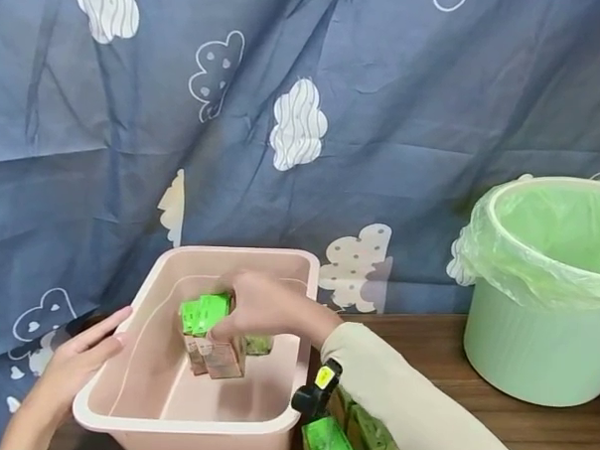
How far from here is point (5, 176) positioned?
564mm

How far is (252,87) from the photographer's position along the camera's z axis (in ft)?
2.06

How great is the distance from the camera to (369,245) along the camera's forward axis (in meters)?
0.73

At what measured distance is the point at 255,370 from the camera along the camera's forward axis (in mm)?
701

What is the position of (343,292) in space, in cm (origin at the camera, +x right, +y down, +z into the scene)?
(7.4, 12.8, 79.1)

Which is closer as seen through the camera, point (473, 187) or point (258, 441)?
point (258, 441)

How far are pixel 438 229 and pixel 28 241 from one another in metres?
0.56

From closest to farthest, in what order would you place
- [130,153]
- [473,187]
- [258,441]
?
1. [258,441]
2. [130,153]
3. [473,187]

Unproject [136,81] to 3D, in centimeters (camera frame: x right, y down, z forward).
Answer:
(-17.5, -17.1, 54.9)

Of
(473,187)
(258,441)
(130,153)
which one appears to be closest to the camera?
(258,441)

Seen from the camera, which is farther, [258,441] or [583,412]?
[583,412]

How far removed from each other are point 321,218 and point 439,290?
10.19 inches

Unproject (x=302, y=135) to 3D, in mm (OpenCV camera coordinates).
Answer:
(4, -126, 624)

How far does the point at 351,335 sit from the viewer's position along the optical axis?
43.2 cm

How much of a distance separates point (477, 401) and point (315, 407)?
33.4cm

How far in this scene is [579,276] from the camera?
0.46 metres

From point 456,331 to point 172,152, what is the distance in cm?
53.3

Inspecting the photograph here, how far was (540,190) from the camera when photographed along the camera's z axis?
0.67 metres

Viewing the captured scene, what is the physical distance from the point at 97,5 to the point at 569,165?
2.063 ft

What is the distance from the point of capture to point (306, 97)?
23.58 inches

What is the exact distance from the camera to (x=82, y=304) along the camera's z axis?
721 millimetres

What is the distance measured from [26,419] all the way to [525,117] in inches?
26.65
